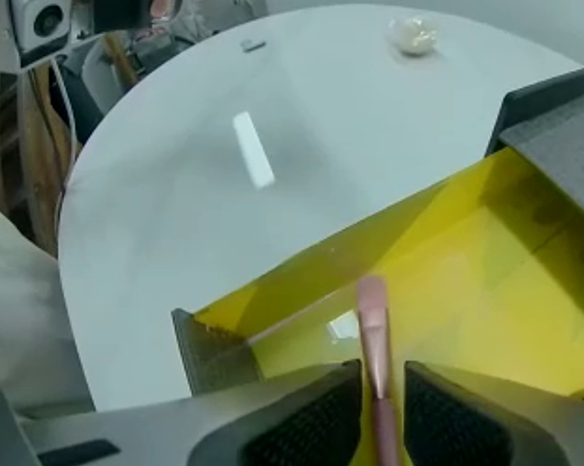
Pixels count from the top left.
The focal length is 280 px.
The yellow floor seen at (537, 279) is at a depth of 108 millimeters.
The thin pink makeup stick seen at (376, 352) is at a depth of 125 millimeters.
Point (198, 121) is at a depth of 281 millimeters.
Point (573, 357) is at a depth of 84 millimeters.
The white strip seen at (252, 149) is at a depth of 232 millimeters.
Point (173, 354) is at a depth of 161 millimeters.
